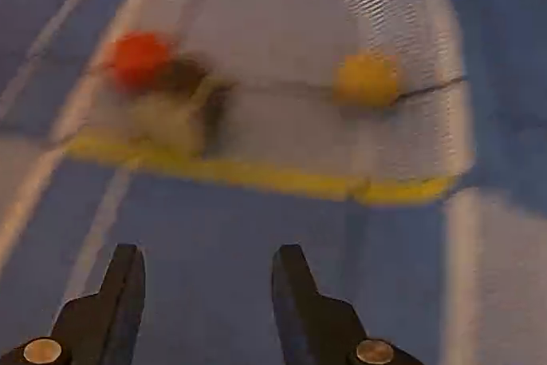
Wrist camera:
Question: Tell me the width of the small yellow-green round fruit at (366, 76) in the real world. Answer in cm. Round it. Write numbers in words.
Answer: Three centimetres.

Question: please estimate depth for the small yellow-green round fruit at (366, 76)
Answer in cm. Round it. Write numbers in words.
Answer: Twenty centimetres.

